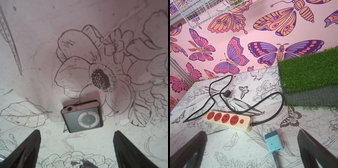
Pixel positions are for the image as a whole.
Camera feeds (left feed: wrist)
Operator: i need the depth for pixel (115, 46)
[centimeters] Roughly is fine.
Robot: 8 centimeters
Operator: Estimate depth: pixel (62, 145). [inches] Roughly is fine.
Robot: 5 inches
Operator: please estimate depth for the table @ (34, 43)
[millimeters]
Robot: 71 millimeters
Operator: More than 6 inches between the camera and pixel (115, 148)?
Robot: No
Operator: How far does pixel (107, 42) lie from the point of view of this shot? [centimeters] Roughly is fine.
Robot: 8 centimeters
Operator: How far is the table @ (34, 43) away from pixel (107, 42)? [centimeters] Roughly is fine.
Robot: 6 centimeters
